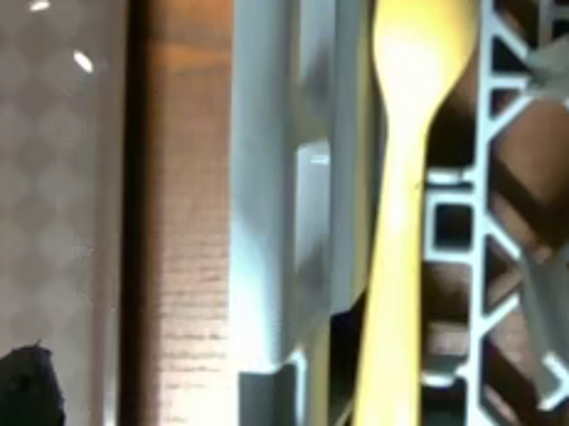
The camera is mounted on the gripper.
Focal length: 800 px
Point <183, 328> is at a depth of 25.2 centimeters.
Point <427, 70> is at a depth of 18.9 centimeters.
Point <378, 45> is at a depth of 18.5 centimeters.
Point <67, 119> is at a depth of 24.9 centimeters.
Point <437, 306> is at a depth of 23.2 centimeters.
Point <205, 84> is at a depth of 23.8 centimeters.
